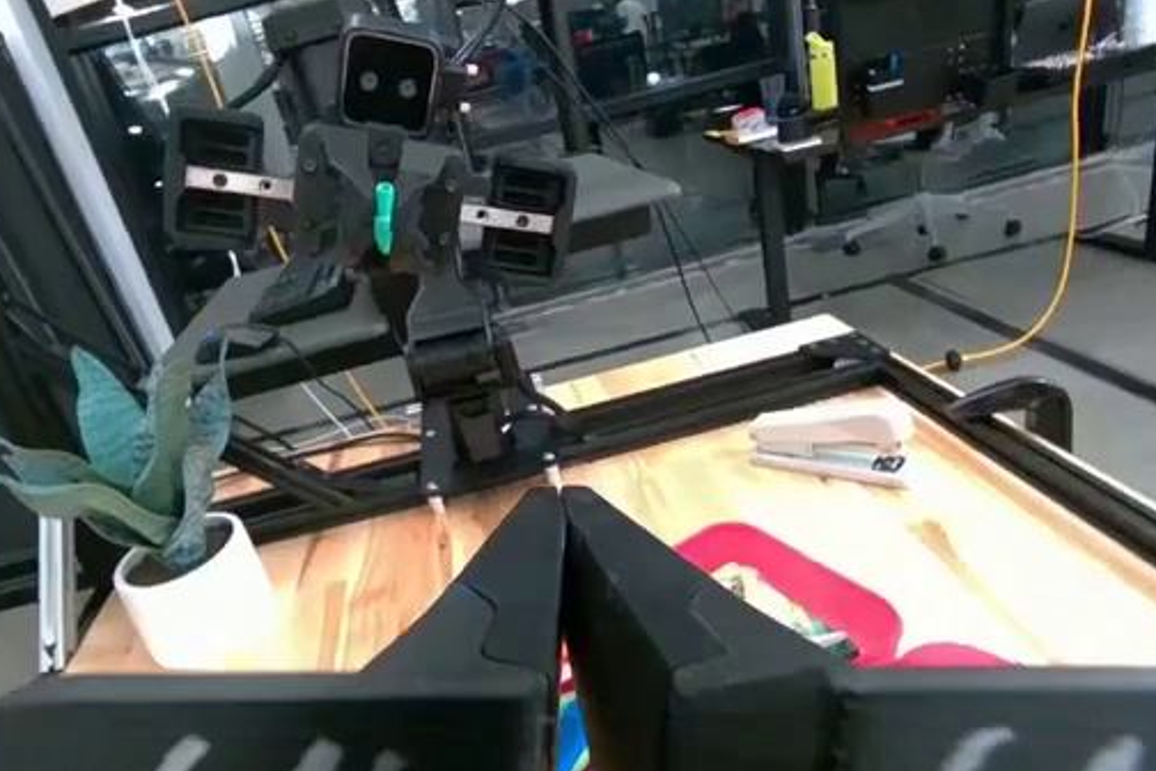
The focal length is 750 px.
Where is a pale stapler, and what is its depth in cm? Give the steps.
Position in the image: (840, 441)
Edge pixels: (754, 423), (904, 445)
Size in the image = √((904 - 754)² + (445 - 423)²) = 152 px
Real size ≈ 10.7 cm
Distance = focal length × real size / size in the image = 750 × 10.7 / 152 = 52.8 cm
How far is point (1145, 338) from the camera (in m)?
2.27
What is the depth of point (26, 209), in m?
2.82
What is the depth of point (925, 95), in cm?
209.7
